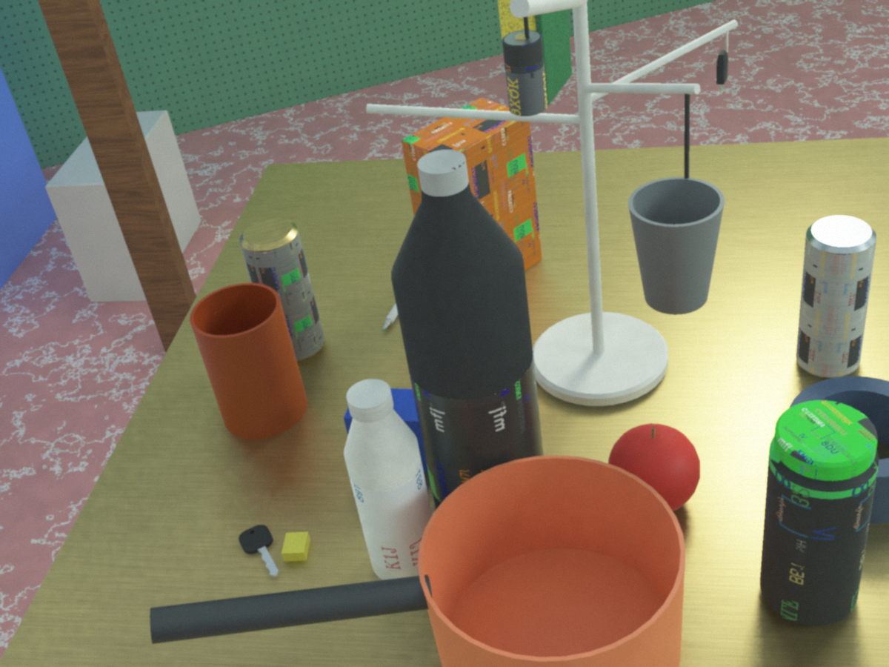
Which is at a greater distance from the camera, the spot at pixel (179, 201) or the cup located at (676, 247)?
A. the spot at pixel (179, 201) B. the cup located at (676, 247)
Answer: A. the spot at pixel (179, 201)
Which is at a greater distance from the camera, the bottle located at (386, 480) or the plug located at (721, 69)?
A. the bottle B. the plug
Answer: B. the plug
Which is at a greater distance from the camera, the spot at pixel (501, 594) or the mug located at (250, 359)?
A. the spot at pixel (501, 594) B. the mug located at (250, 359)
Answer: B. the mug located at (250, 359)
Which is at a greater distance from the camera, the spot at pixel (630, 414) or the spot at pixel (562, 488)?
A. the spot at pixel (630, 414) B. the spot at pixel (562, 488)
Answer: A. the spot at pixel (630, 414)
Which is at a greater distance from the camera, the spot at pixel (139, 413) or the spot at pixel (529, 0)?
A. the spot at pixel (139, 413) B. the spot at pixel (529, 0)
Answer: A. the spot at pixel (139, 413)
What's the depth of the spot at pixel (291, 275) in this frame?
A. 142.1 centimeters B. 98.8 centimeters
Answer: B. 98.8 centimeters
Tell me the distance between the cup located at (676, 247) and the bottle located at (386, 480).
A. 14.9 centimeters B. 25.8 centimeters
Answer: B. 25.8 centimeters
